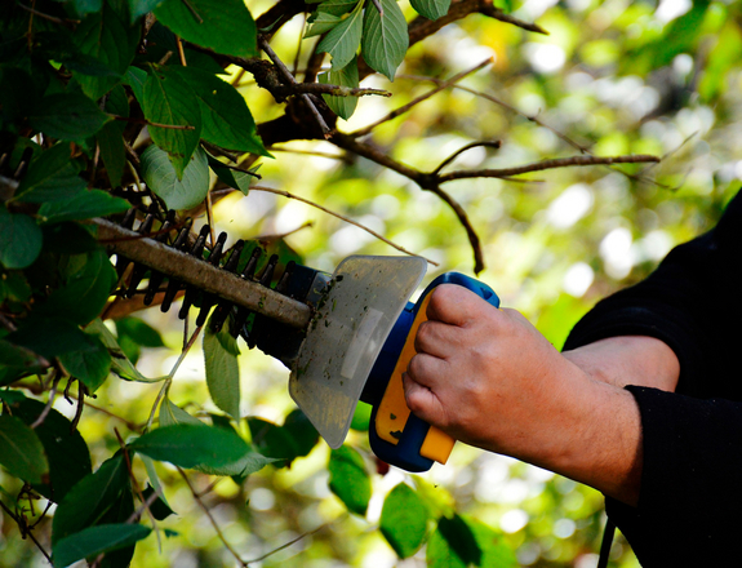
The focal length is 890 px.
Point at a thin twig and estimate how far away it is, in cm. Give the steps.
Position in the image: (546, 167)
Edges: (440, 177), (654, 156)
Apparent size = √((654 - 440)² + (177 - 156)²) = 215 px
True size ≈ 18.8 cm
Depth = focal length · true size / apparent size = 890 · 18.8 / 215 = 77.8 cm
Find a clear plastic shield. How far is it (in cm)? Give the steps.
Position in the image: (350, 337)
Edges: (311, 421), (387, 257)
Apparent size = √((387 - 311)² + (421 - 257)²) = 181 px
True size ≈ 12.4 cm
Depth = focal length · true size / apparent size = 890 · 12.4 / 181 = 61.0 cm
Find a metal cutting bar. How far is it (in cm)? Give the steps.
Position in the image: (203, 275)
Edges: (94, 223), (309, 322)
Apparent size = √((309 - 94)² + (322 - 223)²) = 237 px
True size ≈ 15.1 cm
Depth = focal length · true size / apparent size = 890 · 15.1 / 237 = 56.7 cm
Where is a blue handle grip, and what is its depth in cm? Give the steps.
Position in the image: (387, 368)
Edges: (385, 461), (447, 273)
Apparent size = √((447 - 385)² + (461 - 273)²) = 198 px
True size ≈ 14.0 cm
Depth = focal length · true size / apparent size = 890 · 14.0 / 198 = 62.9 cm
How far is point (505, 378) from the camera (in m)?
0.586
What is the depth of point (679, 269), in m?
0.928
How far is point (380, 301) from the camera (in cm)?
60.4
